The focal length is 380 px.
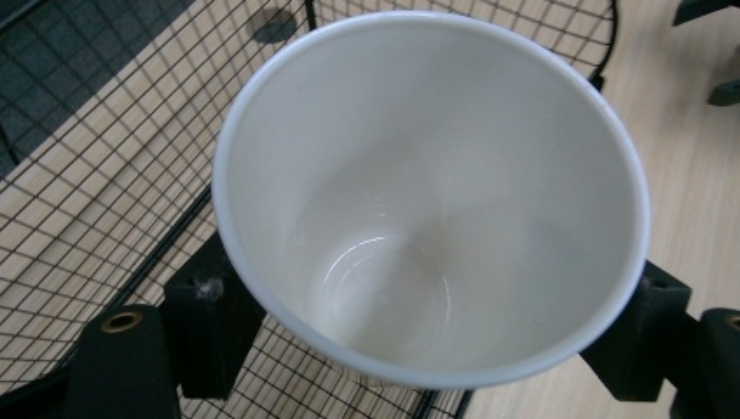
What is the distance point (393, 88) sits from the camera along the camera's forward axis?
0.077 m

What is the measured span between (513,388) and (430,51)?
0.230 meters

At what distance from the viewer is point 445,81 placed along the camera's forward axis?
2.93 inches

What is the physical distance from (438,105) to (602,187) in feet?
0.115

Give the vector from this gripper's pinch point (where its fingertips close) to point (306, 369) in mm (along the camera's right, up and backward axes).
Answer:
(-49, -93, -121)

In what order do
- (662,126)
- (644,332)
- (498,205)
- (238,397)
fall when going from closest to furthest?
(644,332) → (498,205) → (238,397) → (662,126)

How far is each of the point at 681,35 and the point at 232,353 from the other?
1.555 feet

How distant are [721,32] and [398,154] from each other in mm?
451

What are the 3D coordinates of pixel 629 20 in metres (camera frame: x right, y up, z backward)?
(0.255, 0.185, -0.366)

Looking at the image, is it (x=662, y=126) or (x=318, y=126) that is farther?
(x=662, y=126)

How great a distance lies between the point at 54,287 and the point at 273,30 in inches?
10.70

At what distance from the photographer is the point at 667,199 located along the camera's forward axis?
287 mm

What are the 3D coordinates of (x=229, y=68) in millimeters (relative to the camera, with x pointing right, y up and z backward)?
(-123, 124, -332)

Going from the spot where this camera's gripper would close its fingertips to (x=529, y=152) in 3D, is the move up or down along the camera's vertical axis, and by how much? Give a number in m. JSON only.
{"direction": "up", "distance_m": 0.018}

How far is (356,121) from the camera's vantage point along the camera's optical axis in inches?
3.24

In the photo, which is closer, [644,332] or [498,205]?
[644,332]

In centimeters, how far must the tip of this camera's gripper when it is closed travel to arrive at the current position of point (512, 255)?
3.5

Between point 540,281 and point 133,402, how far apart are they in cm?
6.8

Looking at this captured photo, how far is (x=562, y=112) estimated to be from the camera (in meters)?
0.065

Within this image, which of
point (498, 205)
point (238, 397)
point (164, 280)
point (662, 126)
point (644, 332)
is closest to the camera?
point (644, 332)

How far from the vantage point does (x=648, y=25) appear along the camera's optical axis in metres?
0.364

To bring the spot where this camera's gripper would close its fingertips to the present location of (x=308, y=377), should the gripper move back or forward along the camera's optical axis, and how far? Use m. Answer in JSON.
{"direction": "forward", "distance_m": 0.119}

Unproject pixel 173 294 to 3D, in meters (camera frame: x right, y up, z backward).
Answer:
(-0.034, -0.015, -0.066)

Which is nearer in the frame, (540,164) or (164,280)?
(540,164)

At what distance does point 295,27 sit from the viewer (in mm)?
353

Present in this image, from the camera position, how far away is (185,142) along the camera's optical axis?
0.985ft

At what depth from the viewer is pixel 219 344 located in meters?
0.069
